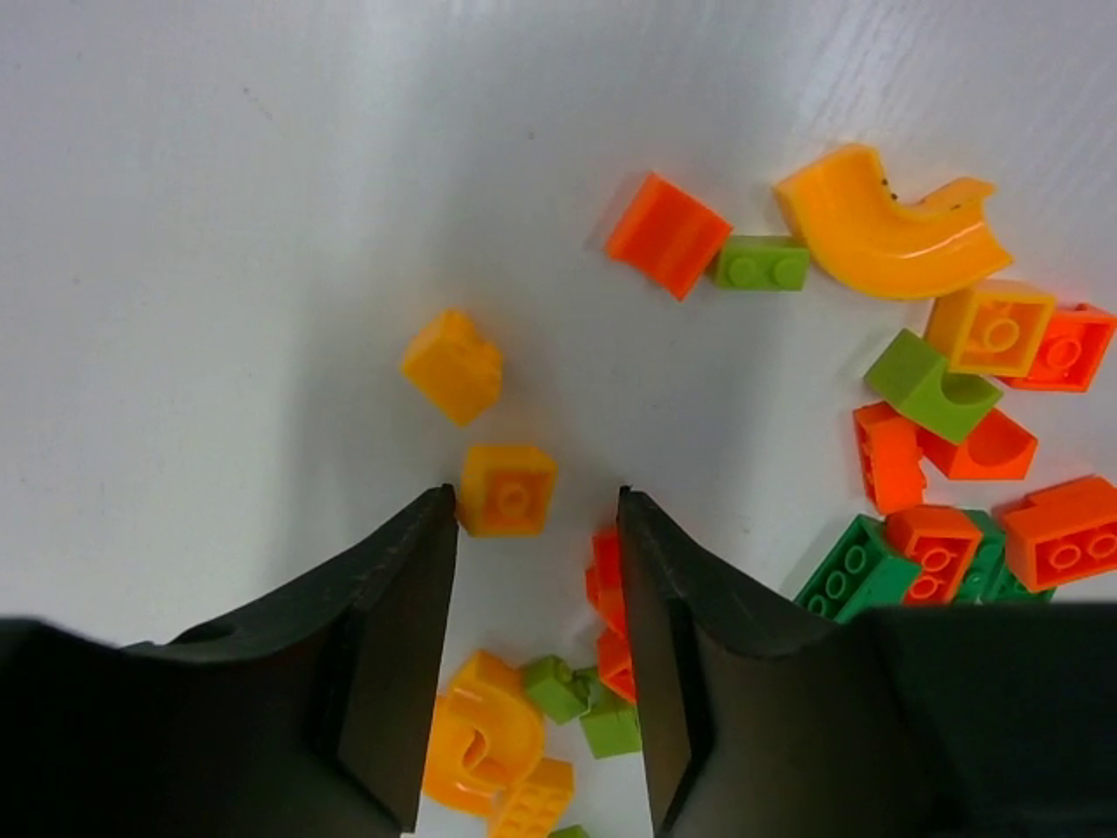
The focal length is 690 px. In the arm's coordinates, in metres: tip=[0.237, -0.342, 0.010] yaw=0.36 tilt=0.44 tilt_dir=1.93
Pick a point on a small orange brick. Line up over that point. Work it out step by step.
Small orange brick: at (669, 234)
Spot straight below the gripper: (534, 504)
Offset right in the picture ≈ 0.025 m
Offset up in the picture ≈ 0.058 m
Picture right, in the arm's axes = (cos(yaw), sin(yaw)) = (cos(0.36), sin(0.36)) = (0.936, 0.352)
Picture up, in the arm's axes = (-sin(yaw), cos(yaw)) = (-0.352, 0.936)
Move = offset right * picture right + offset up * picture up = 0.025 * (0.936, 0.352) + 0.058 * (-0.352, 0.936) = (0.003, 0.063) m
New position = tip + move = (0.237, -0.342) + (0.003, 0.063) = (0.240, -0.279) m
Length of the move = sqrt(0.003^2 + 0.063^2) = 0.063 m
Lined up before moving (within 0.02 m)? 0.063 >= 0.02, so no
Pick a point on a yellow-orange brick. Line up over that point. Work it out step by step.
Yellow-orange brick: at (529, 810)
Spot straight below the gripper: (534, 504)
Offset right in the picture ≈ -0.003 m
Offset up in the picture ≈ -0.102 m
Picture right, in the arm's axes = (cos(yaw), sin(yaw)) = (cos(0.36), sin(0.36)) = (0.936, 0.352)
Picture up, in the arm's axes = (-sin(yaw), cos(yaw)) = (-0.352, 0.936)
Move = offset right * picture right + offset up * picture up = -0.003 * (0.936, 0.352) + (-0.102) * (-0.352, 0.936) = (0.033, -0.097) m
New position = tip + move = (0.237, -0.342) + (0.033, -0.097) = (0.270, -0.439) m
Length of the move = sqrt(0.033^2 + (-0.097)^2) = 0.102 m
Lined up before moving (within 0.02 m)? 0.102 >= 0.02, so no
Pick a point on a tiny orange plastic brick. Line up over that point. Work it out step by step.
Tiny orange plastic brick: at (507, 479)
Spot straight below the gripper: (534, 504)
Offset right in the picture ≈ -0.005 m
Offset up in the picture ≈ 0.013 m
Picture right, in the arm's axes = (cos(yaw), sin(yaw)) = (cos(0.36), sin(0.36)) = (0.936, 0.352)
Picture up, in the arm's axes = (-sin(yaw), cos(yaw)) = (-0.352, 0.936)
Move = offset right * picture right + offset up * picture up = -0.005 * (0.936, 0.352) + 0.013 * (-0.352, 0.936) = (-0.009, 0.010) m
New position = tip + move = (0.237, -0.342) + (-0.009, 0.010) = (0.228, -0.332) m
Length of the move = sqrt((-0.009)^2 + 0.010^2) = 0.013 m
Lined up before moving (within 0.02 m)? 0.013 < 0.02, so yes
